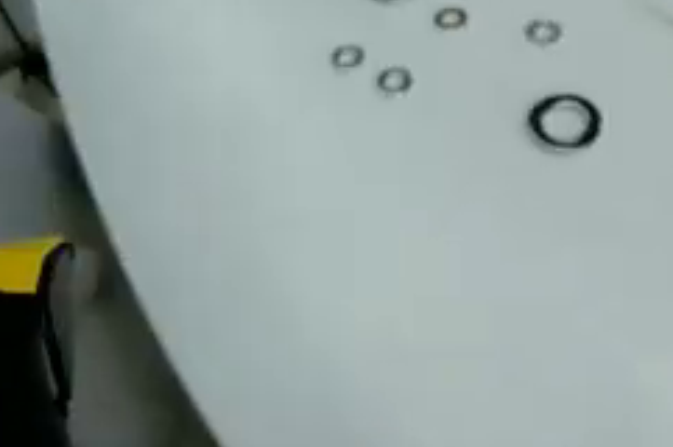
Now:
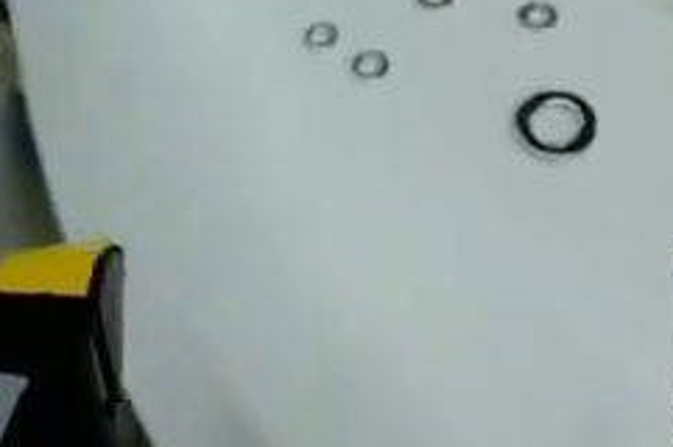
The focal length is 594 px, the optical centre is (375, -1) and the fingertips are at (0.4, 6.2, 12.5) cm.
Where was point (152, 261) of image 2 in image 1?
[194, 271]
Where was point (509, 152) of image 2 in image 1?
[521, 152]
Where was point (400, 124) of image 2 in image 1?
[420, 135]
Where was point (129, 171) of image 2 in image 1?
[165, 188]
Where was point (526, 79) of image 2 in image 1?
[535, 87]
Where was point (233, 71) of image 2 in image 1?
[262, 93]
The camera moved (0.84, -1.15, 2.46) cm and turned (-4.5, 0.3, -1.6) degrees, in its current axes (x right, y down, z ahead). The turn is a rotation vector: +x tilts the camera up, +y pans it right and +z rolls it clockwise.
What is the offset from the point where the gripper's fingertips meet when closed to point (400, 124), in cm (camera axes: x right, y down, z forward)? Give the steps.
In image 1: (420, 135)
Lens distortion: small
With the camera's turn undone = (420, 135) rotated by (4.5, -0.3, 1.6) degrees = (413, 88)
Parallax in y = 88 − 124 = -36 px
Pixels from centre = 88 − (-1) = 89 px
Depth = (focal length × move down − pixels from centre × move ahead) / parallax = (594 × (-1.15) − 89 × 2.46) / (-36) = (-683.1 − 218.94) / (-36) = -902.04 / (-36) = 25.1 cm
Right of the camera = (x − centre x) × depth / focal length = (400 − 375) × 25.1 / 594 = 1.1 cm
Down from the camera = (y − centre y) × depth / focal length = (124 − (-1)) × 25.1 / 594 = 5.3 cm
Offset = (right, down, depth) − fingertips = (1.1, 5.3, 25.1) − (0.4, 6.2, 12.5) = (0.7, -0.9, 12.6) cm
Between the fingers? no
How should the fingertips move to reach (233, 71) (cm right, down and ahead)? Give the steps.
In image 1: (262, 93)
Lens distortion: small
With the camera's turn undone = (262, 93) rotated by (4.5, -0.3, 1.6) degrees = (258, 43)
Parallax in y = 43 − 71 = -28 px
Pixels from centre = 43 − (-1) = 44 px
Depth = (focal length × move down − pixels from centre × move ahead) / parallax = (594 × (-1.15) − 44 × 2.46) / (-28) = (-683.1 − 108.24) / (-28) = -791.34 / (-28) = 28.3 cm
Right of the camera ≈ -7.0 cm
Down from the camera ≈ 3.5 cm
Offset = (right, down, depth) − fingertips = (-7.0, 3.5, 28.3) − (0.4, 6.2, 12.5) = (-7.4, -2.7, 15.8) cm
Between the fingers? no
